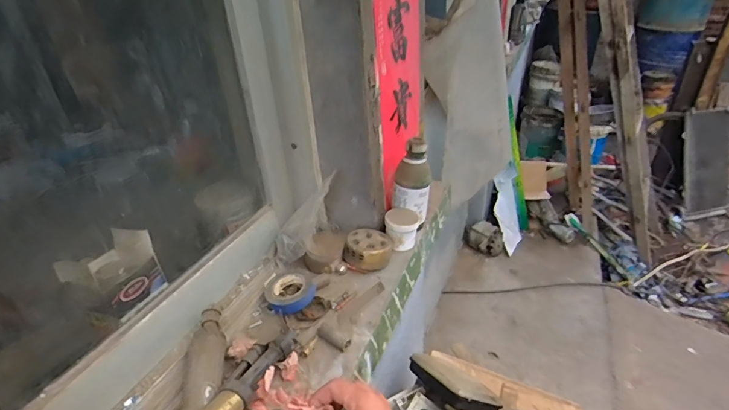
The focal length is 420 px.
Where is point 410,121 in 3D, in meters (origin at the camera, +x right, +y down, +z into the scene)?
(0.088, -0.156, 0.787)

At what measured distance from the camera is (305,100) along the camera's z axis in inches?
25.38

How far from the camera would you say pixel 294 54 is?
1.999 feet

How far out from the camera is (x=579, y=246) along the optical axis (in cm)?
213.3

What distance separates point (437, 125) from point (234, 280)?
78.7 cm

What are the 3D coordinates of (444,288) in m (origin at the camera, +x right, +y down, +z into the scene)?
(0.357, 0.373, 1.833)

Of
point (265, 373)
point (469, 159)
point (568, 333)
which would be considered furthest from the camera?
point (568, 333)

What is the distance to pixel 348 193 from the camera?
70.6 cm

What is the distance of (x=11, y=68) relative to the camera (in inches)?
13.53

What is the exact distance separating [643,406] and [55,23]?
6.056 ft

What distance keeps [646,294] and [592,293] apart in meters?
0.289

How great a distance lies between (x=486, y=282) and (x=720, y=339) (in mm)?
1017

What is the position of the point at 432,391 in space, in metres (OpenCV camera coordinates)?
(0.133, 0.363, 0.798)

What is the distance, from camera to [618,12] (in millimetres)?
1722

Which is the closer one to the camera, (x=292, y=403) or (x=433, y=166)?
(x=292, y=403)

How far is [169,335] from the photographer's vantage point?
0.503 meters

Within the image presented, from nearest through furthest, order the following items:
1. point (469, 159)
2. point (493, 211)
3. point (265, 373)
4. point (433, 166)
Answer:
1. point (265, 373)
2. point (433, 166)
3. point (469, 159)
4. point (493, 211)

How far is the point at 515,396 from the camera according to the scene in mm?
893

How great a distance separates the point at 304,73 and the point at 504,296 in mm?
1578

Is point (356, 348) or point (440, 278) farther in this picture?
point (440, 278)

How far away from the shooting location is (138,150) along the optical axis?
1.473 ft

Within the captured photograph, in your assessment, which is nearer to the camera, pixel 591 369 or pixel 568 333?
pixel 591 369

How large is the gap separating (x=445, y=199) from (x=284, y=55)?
44.8 centimetres
